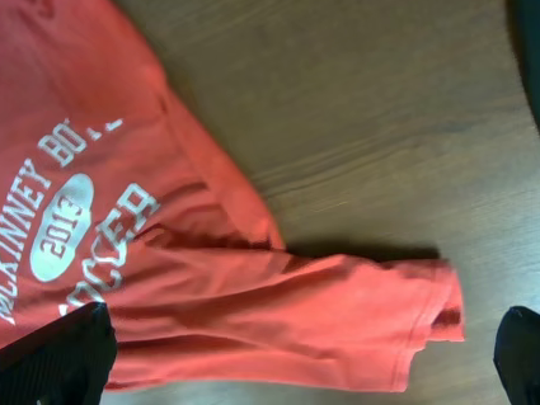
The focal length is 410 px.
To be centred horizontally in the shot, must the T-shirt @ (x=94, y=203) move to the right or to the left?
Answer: right
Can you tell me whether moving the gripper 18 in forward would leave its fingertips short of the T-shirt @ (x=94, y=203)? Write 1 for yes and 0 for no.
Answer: 0
